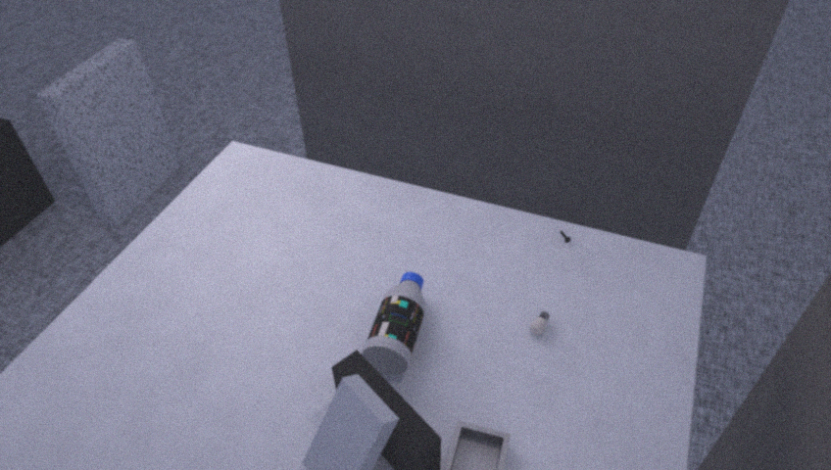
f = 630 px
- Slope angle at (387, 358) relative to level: 90°
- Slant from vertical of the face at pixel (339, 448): 34°
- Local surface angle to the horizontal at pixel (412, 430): 0°
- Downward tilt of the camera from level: 45°
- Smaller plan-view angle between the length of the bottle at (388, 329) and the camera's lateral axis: 75°
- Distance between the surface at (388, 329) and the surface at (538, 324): 0.192 m
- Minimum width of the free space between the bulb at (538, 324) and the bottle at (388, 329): 0.134 m
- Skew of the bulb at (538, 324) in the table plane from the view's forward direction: 32°
